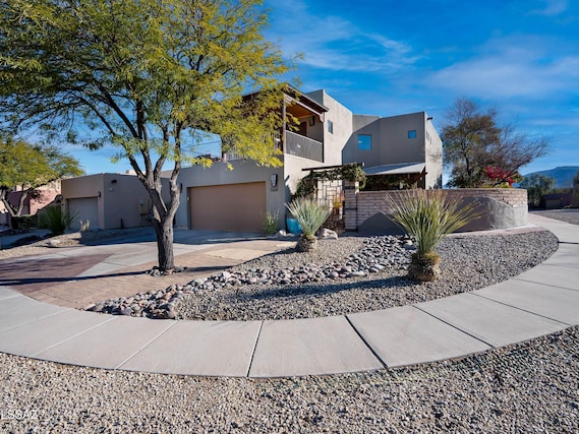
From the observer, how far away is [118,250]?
10119mm

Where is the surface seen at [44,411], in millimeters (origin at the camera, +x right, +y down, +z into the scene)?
(-1965, 1556, 2244)

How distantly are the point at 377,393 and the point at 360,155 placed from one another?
67.9ft

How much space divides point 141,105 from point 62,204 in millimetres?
20097

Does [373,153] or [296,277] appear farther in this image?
[373,153]

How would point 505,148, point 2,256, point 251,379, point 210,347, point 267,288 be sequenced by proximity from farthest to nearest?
point 505,148 > point 2,256 > point 267,288 > point 210,347 > point 251,379

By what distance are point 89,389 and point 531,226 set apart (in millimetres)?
13738

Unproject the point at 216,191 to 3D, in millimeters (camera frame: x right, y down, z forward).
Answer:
(-3784, -1303, 14809)

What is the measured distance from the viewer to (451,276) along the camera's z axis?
5.35 meters

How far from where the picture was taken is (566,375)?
8.54 feet

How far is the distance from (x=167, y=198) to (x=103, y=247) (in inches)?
265

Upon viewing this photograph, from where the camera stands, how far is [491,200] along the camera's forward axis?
33.8 ft

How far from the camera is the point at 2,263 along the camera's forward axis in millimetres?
8479

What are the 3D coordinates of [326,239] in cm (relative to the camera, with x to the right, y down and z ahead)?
(120, 75, 984)

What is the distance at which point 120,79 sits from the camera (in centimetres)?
535

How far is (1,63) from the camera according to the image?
472 centimetres

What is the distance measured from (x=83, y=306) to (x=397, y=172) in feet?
53.0

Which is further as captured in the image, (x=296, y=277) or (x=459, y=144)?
(x=459, y=144)

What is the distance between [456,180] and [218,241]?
17.6 m

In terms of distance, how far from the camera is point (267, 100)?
810cm

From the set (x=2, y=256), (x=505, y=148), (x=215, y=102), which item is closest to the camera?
(x=215, y=102)

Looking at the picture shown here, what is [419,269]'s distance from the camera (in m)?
5.08

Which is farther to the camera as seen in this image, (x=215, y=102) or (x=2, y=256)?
(x=2, y=256)
